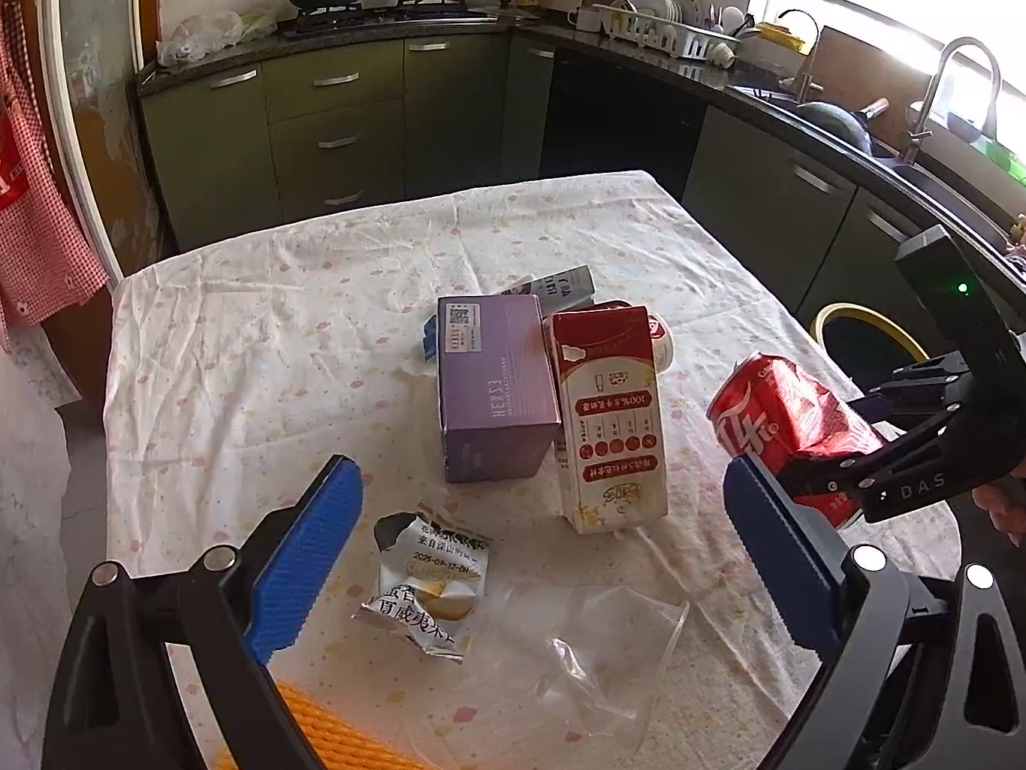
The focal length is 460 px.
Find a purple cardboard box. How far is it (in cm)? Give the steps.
Location: (497, 396)
Endpoints: (439, 391), (553, 382)
Size in pixels = √((553 − 439)² + (391 − 382)²) = 114 px
Actual size ≈ 5.4 cm
Distance from the camera = focal length × actual size ÷ size in pixels = 460 × 5.4 ÷ 114 = 21.8 cm
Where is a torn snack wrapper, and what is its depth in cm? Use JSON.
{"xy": [430, 565], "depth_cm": 19.5}
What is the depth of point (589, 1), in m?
1.434
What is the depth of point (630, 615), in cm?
21.0
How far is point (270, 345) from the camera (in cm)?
31.2
